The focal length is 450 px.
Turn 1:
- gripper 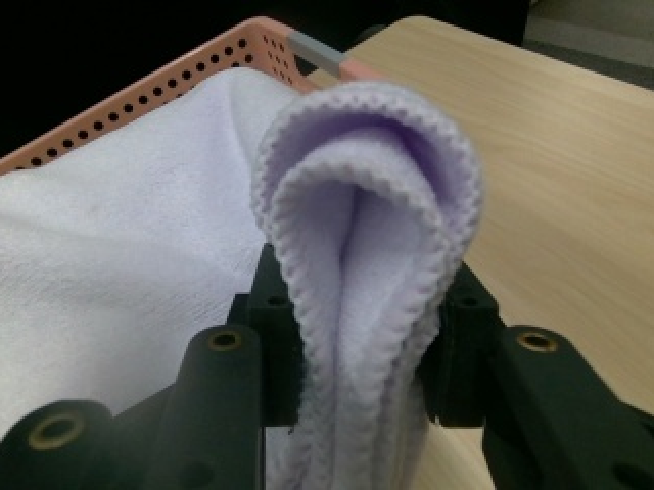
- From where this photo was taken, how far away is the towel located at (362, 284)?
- About 0.078 m.
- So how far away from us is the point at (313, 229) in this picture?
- About 0.076 m.
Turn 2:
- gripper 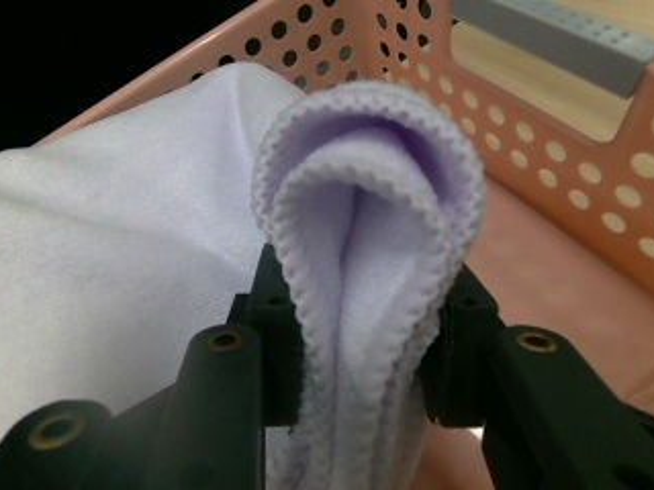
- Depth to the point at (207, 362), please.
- About 0.063 m.
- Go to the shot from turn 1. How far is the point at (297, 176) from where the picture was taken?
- About 0.067 m.
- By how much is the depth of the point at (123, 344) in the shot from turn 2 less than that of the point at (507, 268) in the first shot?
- 0.152 m.
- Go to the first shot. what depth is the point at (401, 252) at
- About 0.074 m.
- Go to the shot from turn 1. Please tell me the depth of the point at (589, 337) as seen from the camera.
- About 0.235 m.
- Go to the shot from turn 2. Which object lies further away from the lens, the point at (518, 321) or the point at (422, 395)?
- The point at (518, 321).
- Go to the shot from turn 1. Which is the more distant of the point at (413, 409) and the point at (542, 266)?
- The point at (542, 266).
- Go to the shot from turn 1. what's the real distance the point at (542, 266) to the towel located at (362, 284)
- About 0.225 m.
